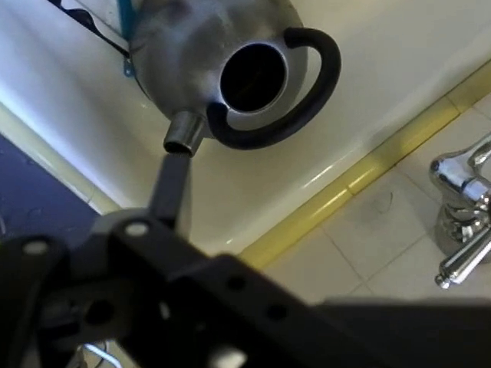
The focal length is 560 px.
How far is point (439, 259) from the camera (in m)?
0.540
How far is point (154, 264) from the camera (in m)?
0.104
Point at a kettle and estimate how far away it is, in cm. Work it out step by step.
Pixel: (221, 39)
Opposite edges: (144, 90), (302, 25)
Span in pixels = sqrt((302 - 144)^2 + (90 - 25)^2) = 171 px
Actual span ≈ 18.2 cm
Depth = focal length * actual span / span in pixels = 560 * 18.2 / 171 = 59.6 cm
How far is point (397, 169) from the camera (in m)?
0.628
